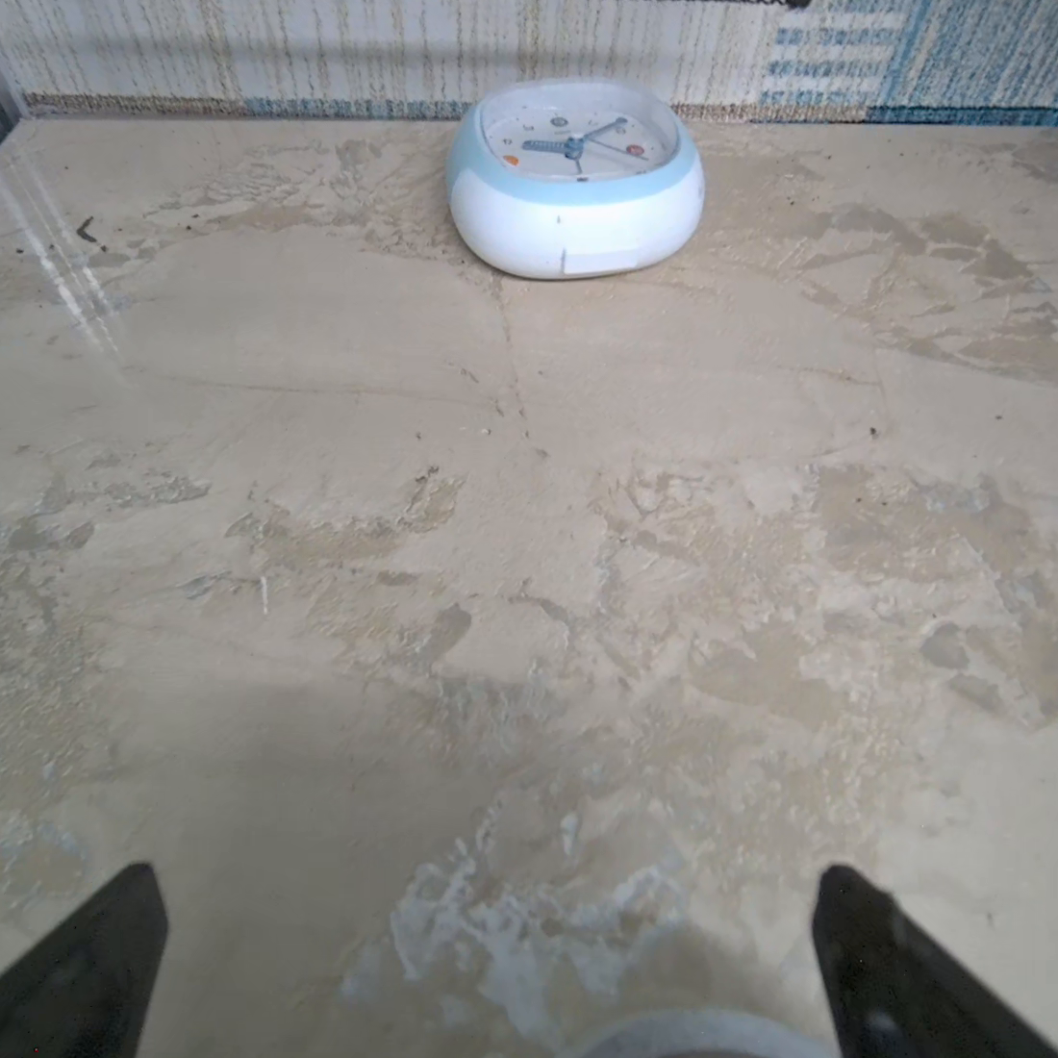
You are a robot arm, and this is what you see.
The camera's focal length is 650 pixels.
[request] Would the white clock make it through a 0.06m-wide passage?
[A] Yes
[B] No
[reply] [B]
[request] Which object lies further away from the lens, the tape roll or the white clock?
[A] the tape roll
[B] the white clock
[reply] [B]
[request] Please estimate how far the white clock at pixel (x=573, y=188) lies from the tape roll at pixel (x=679, y=1054).
[A] 0.152m
[B] 0.409m
[C] 0.671m
[D] 0.249m
[reply] [D]
